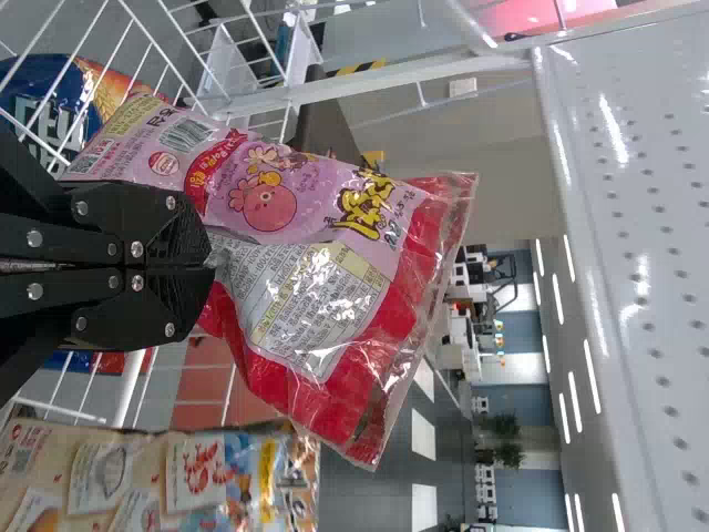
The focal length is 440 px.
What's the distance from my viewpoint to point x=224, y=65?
81.0 in.
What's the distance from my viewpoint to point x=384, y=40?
87.9 in.
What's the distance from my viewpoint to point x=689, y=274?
10.3 in.
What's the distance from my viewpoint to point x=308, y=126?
50.5 in.
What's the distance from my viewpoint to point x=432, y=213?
8.4 in.
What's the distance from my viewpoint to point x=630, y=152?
12.3 in.
